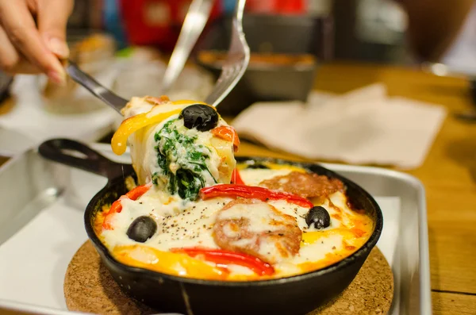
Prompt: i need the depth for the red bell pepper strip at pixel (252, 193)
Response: About 0.384 m

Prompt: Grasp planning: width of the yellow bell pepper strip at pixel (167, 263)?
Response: About 0.011 m

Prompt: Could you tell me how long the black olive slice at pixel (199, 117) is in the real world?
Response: About 0.021 m

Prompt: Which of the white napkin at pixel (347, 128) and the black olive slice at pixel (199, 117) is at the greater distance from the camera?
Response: The white napkin

